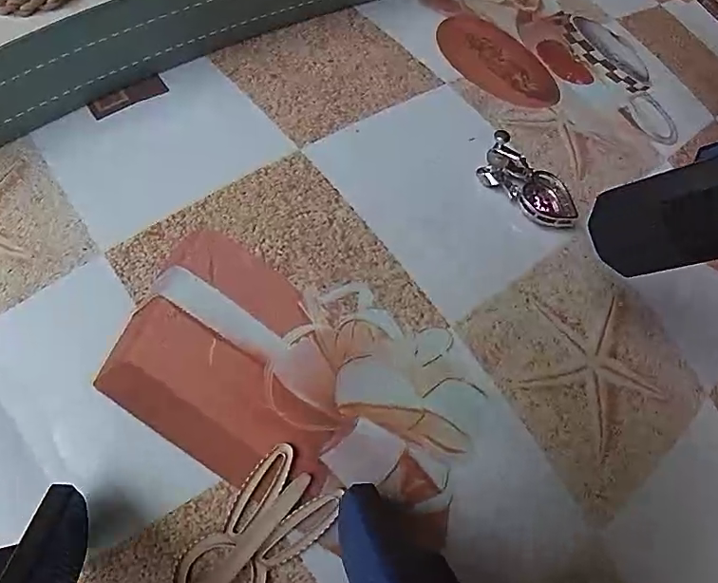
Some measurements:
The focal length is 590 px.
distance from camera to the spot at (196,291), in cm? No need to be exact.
14 cm
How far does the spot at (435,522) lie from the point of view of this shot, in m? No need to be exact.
0.13 m
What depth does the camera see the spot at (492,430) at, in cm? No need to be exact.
14 cm
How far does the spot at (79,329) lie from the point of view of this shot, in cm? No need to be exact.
13 cm
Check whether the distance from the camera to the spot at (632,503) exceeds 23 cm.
No
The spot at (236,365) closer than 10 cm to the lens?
No
